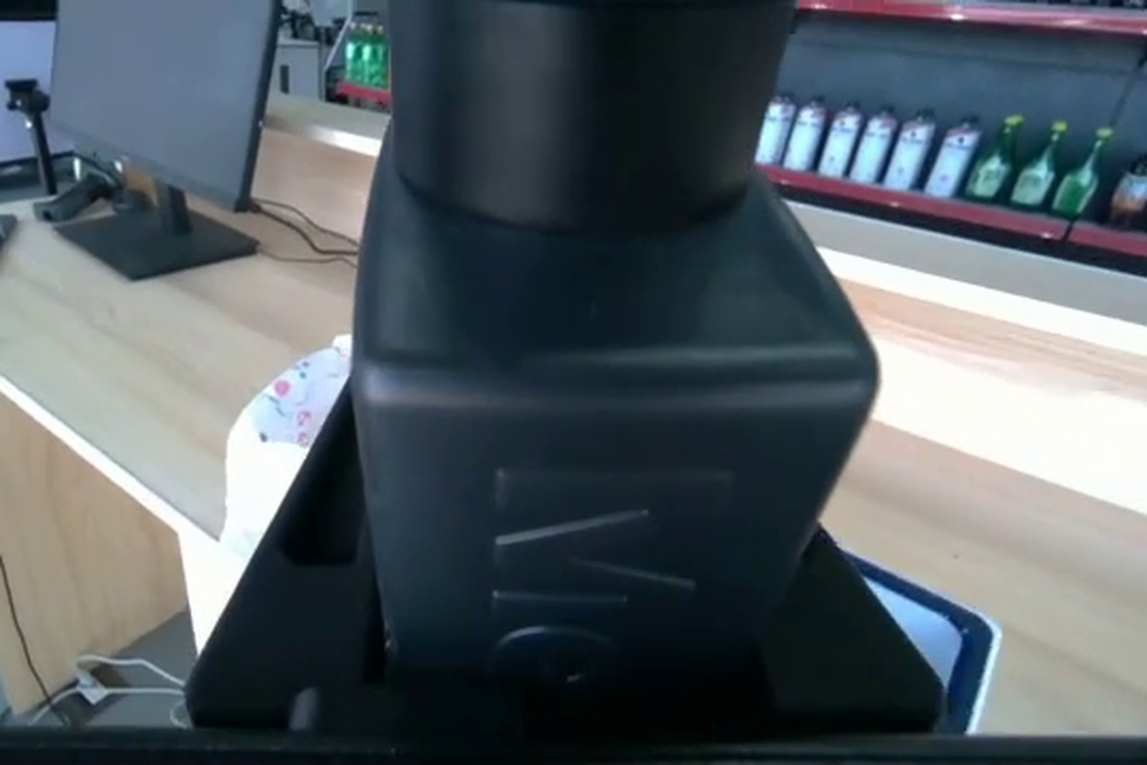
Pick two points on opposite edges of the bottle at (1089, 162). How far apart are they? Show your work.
Physical span ≈ 22.1 cm
Opposite edges: (1064, 214), (1106, 129)
Apparent span = √((1106 - 1064)² + (214 - 129)²) = 95 px
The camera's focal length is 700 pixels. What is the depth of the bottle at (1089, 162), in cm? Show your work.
Distance = focal length × physical span / apparent span = 700 × 22.1 / 95 = 162.8 cm
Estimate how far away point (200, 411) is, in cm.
56.0
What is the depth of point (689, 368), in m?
0.051
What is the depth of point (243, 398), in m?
0.579
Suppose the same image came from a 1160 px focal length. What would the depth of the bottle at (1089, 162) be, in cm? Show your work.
Distance = focal length × physical span / apparent span = 1160 × 22.1 / 95 = 269.9 cm
